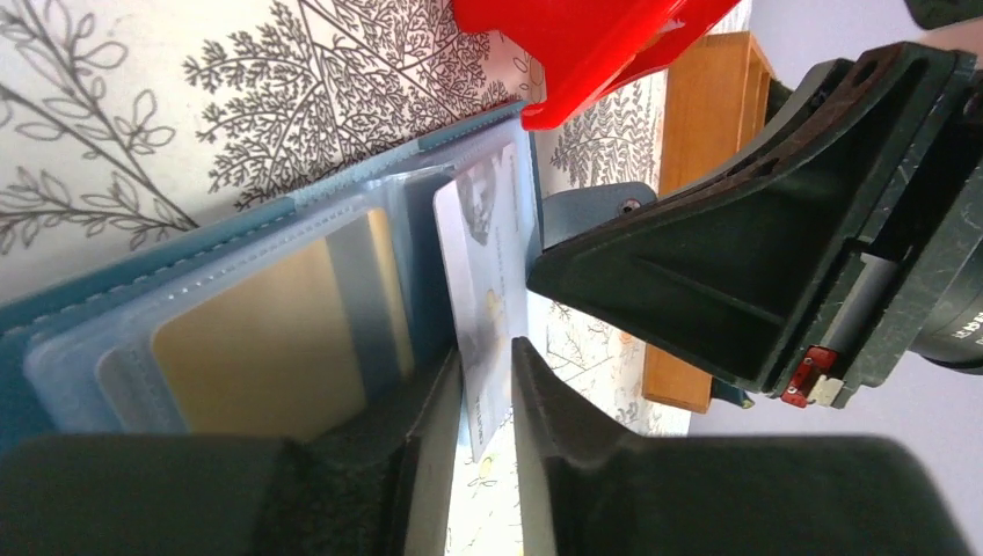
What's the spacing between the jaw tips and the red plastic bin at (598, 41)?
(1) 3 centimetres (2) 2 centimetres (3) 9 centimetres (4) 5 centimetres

3

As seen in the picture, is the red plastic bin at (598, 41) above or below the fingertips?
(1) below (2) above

2

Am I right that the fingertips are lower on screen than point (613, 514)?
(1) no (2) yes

1

